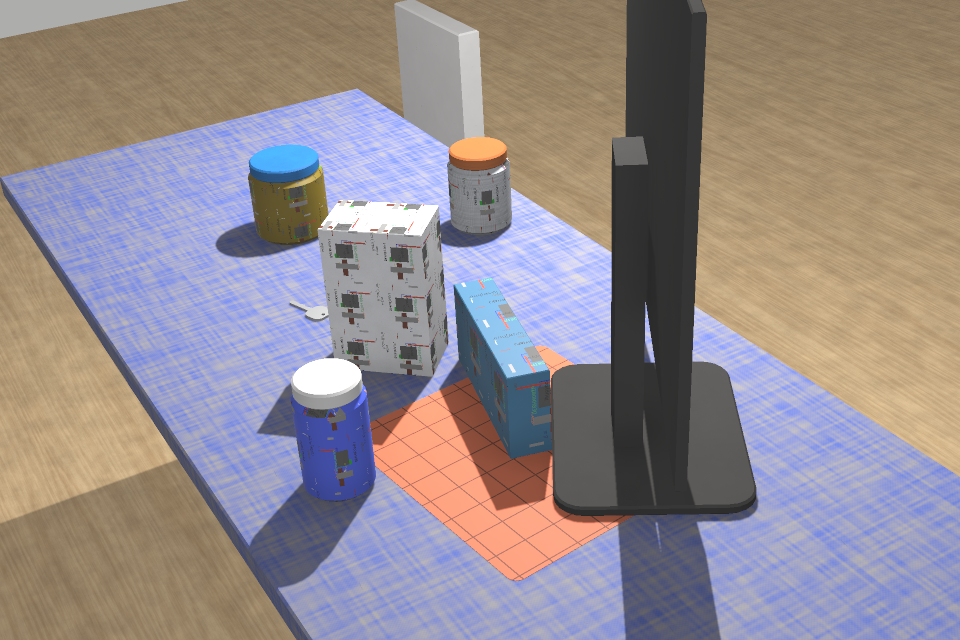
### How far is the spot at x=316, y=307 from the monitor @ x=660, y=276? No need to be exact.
Straight line: 0.6 meters.

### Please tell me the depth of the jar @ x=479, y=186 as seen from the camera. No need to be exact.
Around 1.5 meters.

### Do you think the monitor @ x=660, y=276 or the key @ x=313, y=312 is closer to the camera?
The monitor is nearer.

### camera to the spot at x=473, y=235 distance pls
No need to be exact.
1.5 meters from the camera.

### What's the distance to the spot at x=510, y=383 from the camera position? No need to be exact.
Around 1.1 meters.

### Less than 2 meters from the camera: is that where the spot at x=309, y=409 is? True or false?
true

